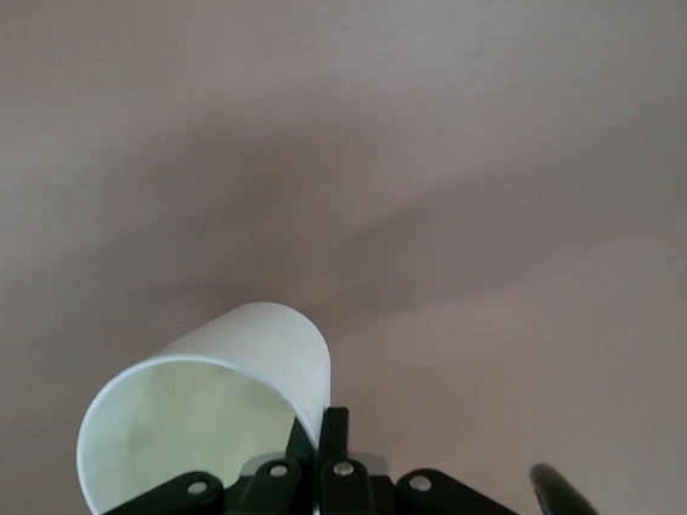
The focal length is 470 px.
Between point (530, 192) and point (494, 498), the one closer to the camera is point (530, 192).
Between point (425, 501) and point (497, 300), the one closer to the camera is point (425, 501).
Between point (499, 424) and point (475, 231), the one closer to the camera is point (475, 231).
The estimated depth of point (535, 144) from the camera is 25.7 cm.
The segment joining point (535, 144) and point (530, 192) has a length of 2.7 cm.
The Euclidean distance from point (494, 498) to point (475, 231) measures 21.0 cm.
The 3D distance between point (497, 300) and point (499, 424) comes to 9.5 cm.
